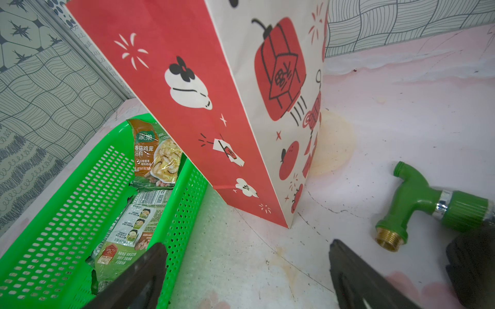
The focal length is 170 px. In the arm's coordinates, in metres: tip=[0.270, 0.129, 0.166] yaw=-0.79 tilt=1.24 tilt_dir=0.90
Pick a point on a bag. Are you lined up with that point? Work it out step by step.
Bag: at (220, 65)
Where the gripper would land if lowered vertically: (286, 290)
Gap right in the image ~ 0.007 m, after correcting for the viewing angle (in raw pixels, the point is left of the landing spot)
Gap up in the image ~ 0.065 m
Image right, in the arm's axes = (cos(yaw), sin(yaw)) = (cos(-0.79), sin(-0.79)) = (0.704, -0.710)
Image up, in the arm's axes = (-sin(yaw), cos(yaw)) = (0.710, 0.704)
Move = gap right * image right + gap up * image up = 0.007 * (0.704, -0.710) + 0.065 * (0.710, 0.704) = (0.051, 0.041) m
Goal = tip + move = (0.270, 0.129) + (0.051, 0.041) = (0.321, 0.170) m
Length of the move = sqrt(0.051**2 + 0.041**2) = 0.065 m
Lined up (within 0.02 m)? 0.065 >= 0.02, so no
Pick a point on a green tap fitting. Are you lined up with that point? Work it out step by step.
Green tap fitting: at (440, 203)
Where the gripper would land if lowered vertically: (286, 290)
Gap right in the image ~ 0.172 m
Gap up in the image ~ 0.060 m
Image right, in the arm's axes = (cos(yaw), sin(yaw)) = (cos(-0.79), sin(-0.79)) = (0.704, -0.710)
Image up, in the arm's axes = (-sin(yaw), cos(yaw)) = (0.710, 0.704)
Move = gap right * image right + gap up * image up = 0.172 * (0.704, -0.710) + 0.060 * (0.710, 0.704) = (0.164, -0.080) m
Goal = tip + move = (0.270, 0.129) + (0.164, -0.080) = (0.434, 0.049) m
Length of the move = sqrt(0.164**2 + (-0.080)**2) = 0.182 m
Lined up (within 0.02 m)? 0.182 >= 0.02, so no
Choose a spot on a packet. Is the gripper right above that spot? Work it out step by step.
Packet: at (157, 152)
Where the gripper would land if lowered vertically: (286, 290)
Gap right in the image ~ -0.240 m
Gap up in the image ~ 0.227 m
Image right, in the arm's axes = (cos(yaw), sin(yaw)) = (cos(-0.79), sin(-0.79)) = (0.704, -0.710)
Image up, in the arm's axes = (-sin(yaw), cos(yaw)) = (0.710, 0.704)
Move = gap right * image right + gap up * image up = -0.240 * (0.704, -0.710) + 0.227 * (0.710, 0.704) = (-0.008, 0.330) m
Goal = tip + move = (0.270, 0.129) + (-0.008, 0.330) = (0.262, 0.459) m
Length of the move = sqrt((-0.008)**2 + 0.330**2) = 0.330 m
Lined up (within 0.02 m)? 0.330 >= 0.02, so no
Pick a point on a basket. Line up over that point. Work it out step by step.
Basket: at (45, 273)
Where the gripper would land if lowered vertically: (286, 290)
Gap right in the image ~ -0.356 m
Gap up in the image ~ 0.022 m
Image right, in the arm's axes = (cos(yaw), sin(yaw)) = (cos(-0.79), sin(-0.79)) = (0.704, -0.710)
Image up, in the arm's axes = (-sin(yaw), cos(yaw)) = (0.710, 0.704)
Move = gap right * image right + gap up * image up = -0.356 * (0.704, -0.710) + 0.022 * (0.710, 0.704) = (-0.235, 0.268) m
Goal = tip + move = (0.270, 0.129) + (-0.235, 0.268) = (0.035, 0.397) m
Length of the move = sqrt((-0.235)**2 + 0.268**2) = 0.356 m
Lined up to begin with (within 0.02 m)? 0.356 >= 0.02, so no
